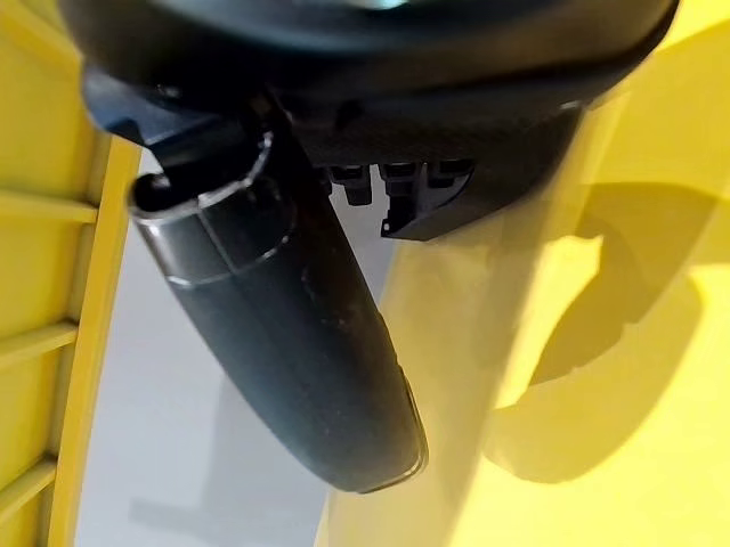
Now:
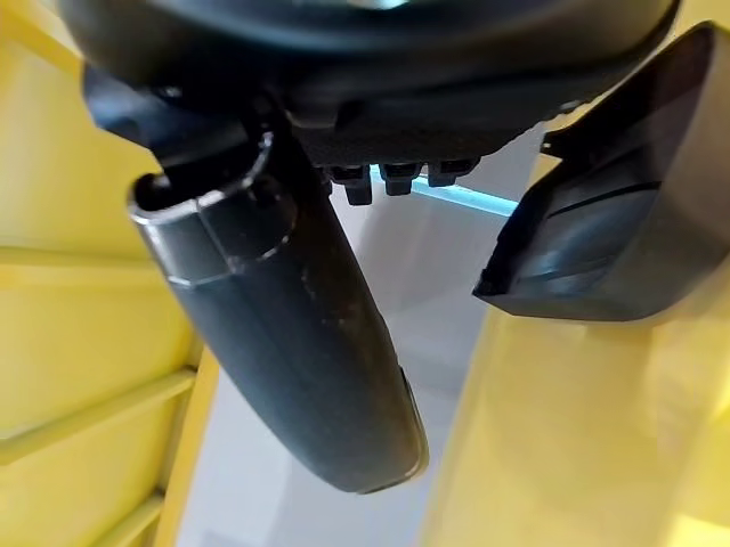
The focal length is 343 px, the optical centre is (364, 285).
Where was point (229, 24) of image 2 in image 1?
on the gripper
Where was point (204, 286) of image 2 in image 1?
on the gripper
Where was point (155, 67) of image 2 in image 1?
on the gripper
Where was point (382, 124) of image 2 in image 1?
on the gripper
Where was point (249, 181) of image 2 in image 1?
on the gripper
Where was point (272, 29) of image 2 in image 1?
on the gripper
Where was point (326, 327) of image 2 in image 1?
on the gripper
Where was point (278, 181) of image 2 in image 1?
on the gripper
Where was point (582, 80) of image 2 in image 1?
on the gripper
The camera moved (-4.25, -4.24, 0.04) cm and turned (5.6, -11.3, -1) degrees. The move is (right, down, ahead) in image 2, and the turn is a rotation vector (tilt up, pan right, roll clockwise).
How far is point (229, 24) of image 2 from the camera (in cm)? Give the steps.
Same point in image 1: it moves with the camera, so can't triangulate
Depth ≈ 4.5 cm
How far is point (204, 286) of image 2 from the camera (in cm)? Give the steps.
Same point in image 1: it moves with the camera, so can't triangulate
Depth ≈ 5.7 cm
